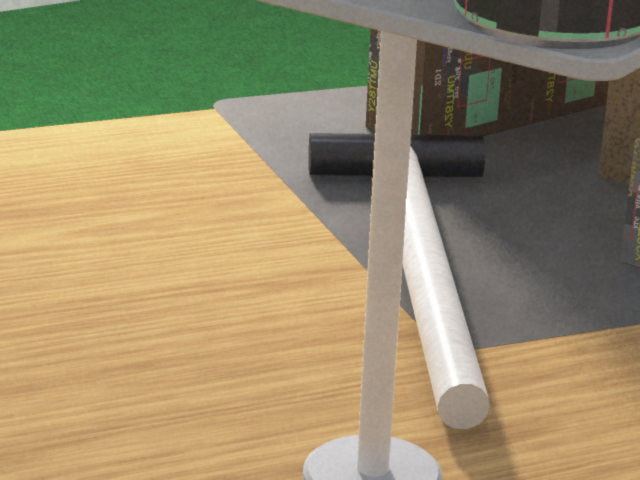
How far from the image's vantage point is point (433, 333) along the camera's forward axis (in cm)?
88.8

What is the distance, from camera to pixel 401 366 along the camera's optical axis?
90.3cm

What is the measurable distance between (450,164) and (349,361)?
0.829 feet

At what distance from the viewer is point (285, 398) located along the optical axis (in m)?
0.87

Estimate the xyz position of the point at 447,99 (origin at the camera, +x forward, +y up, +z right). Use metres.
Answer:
(1.173, 0.093, 0.084)

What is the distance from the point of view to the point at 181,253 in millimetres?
1017

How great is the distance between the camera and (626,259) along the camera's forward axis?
102.5 cm

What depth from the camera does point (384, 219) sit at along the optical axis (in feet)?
2.43

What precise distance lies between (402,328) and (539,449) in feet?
0.44

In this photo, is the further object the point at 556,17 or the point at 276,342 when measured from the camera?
the point at 276,342

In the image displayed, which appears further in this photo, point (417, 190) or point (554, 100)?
point (554, 100)

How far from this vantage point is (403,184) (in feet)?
2.41

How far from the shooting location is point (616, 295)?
0.99 metres

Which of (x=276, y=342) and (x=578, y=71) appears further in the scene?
(x=276, y=342)

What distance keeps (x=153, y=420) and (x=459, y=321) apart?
0.541ft

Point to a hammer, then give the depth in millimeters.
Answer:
[425, 259], 961 millimeters

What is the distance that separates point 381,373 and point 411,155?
1.162 feet

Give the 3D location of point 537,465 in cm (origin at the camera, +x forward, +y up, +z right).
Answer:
(82.0, -10.4, 10.0)
